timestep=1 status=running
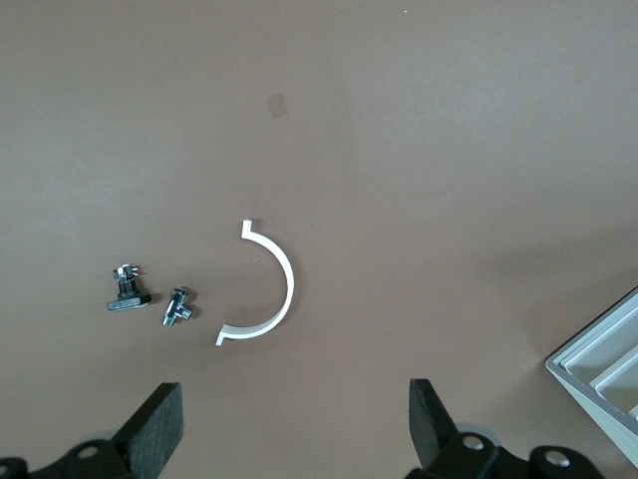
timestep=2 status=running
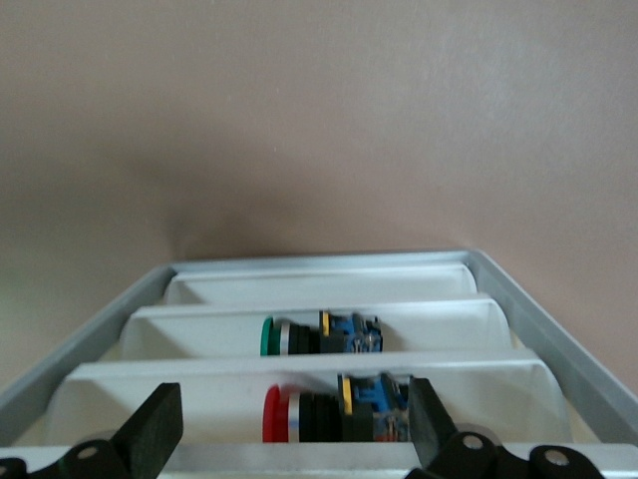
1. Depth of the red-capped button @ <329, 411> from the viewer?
18.6 centimeters.
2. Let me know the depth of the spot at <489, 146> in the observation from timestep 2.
30.3 centimeters.
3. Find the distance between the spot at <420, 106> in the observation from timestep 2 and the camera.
29.8 centimeters.
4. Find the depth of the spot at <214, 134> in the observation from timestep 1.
54.7 centimeters.
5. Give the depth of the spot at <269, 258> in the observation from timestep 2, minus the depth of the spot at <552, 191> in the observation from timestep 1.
-21.3 centimeters.
